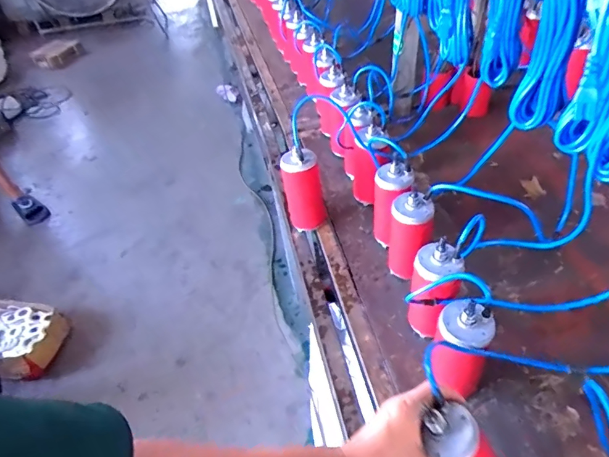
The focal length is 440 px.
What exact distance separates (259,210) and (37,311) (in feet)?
3.10

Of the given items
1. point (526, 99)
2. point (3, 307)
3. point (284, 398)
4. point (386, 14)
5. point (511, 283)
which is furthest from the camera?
point (3, 307)

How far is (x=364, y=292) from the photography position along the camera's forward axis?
34.03 inches

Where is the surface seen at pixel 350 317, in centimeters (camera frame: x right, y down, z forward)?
(8.6, 16.7, 82.2)

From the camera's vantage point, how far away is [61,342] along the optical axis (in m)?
1.71

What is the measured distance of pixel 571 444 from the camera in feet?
2.03

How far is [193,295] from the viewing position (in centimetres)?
183.6

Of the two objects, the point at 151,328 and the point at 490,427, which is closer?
the point at 490,427

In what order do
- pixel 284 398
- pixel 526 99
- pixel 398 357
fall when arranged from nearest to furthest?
pixel 526 99
pixel 398 357
pixel 284 398

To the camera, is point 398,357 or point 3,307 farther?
point 3,307

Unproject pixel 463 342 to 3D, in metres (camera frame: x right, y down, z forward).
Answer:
(0.213, 0.152, 0.574)

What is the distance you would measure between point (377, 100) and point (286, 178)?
425mm

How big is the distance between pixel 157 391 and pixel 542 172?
1.50 meters

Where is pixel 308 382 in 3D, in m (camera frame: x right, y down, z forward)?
(0.014, 0.523, 1.500)

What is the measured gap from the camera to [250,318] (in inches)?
67.69

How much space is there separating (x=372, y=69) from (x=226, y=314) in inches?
44.70

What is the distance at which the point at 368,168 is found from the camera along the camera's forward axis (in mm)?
1061

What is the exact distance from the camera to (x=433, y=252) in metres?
0.67

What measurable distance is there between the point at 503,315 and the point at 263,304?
1.12m

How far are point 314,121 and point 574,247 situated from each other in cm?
76.9

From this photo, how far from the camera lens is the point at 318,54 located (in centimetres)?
115.1

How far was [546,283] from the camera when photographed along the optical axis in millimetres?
815
